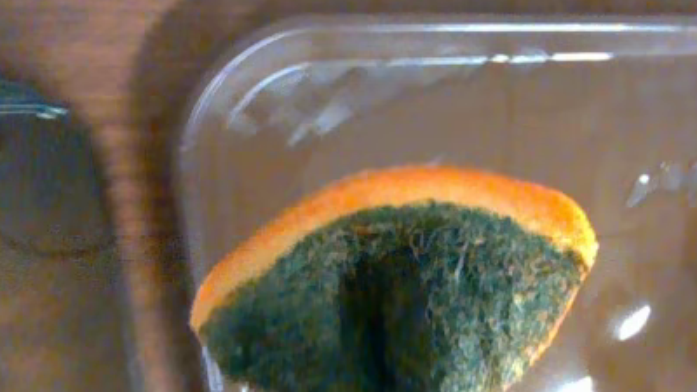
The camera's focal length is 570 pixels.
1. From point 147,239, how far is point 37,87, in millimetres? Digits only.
56
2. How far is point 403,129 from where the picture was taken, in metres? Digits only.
0.209
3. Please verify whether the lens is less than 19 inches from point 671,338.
Yep.
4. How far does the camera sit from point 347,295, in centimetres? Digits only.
8.0
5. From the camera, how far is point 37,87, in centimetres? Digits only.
18.6
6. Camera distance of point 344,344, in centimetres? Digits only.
7.9
